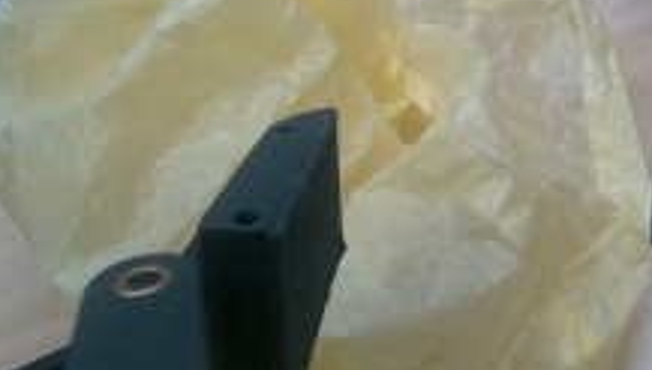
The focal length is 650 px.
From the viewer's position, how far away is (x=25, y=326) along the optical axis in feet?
0.85

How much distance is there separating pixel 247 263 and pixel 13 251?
24.4 centimetres

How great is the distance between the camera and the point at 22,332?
0.847 ft

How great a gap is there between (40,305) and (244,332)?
0.21 meters

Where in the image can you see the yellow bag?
(398, 212)

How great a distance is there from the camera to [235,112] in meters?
0.17

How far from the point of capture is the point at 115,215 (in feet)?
0.56

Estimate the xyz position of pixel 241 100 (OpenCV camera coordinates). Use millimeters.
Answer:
(-21, -22, 171)

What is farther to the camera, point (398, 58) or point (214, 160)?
point (398, 58)

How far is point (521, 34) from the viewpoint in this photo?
0.808 feet

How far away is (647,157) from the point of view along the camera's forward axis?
0.758ft

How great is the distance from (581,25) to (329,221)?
0.637ft

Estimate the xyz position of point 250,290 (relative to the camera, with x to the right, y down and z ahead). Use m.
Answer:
(-0.008, 0.011, 0.074)

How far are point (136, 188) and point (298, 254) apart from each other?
101mm

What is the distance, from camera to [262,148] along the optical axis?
9.1cm

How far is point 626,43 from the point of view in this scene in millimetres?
274
